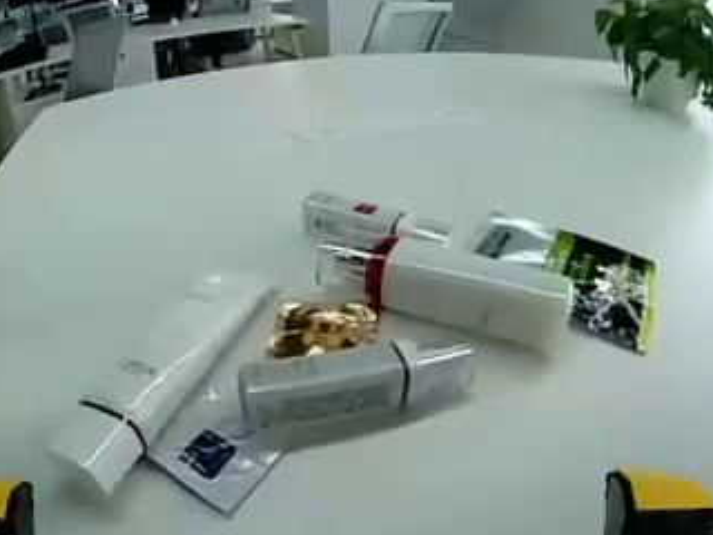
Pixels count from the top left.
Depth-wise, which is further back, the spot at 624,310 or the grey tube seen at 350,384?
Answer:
spot at 624,310
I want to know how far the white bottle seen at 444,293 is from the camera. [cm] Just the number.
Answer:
28.5
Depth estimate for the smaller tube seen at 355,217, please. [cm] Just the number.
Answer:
36.0
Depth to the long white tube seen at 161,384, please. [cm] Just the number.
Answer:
22.0
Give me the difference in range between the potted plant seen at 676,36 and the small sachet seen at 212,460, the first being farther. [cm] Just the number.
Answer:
52.7
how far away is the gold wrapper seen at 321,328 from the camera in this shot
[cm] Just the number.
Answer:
29.1
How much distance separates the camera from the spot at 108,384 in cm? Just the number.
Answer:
21.1
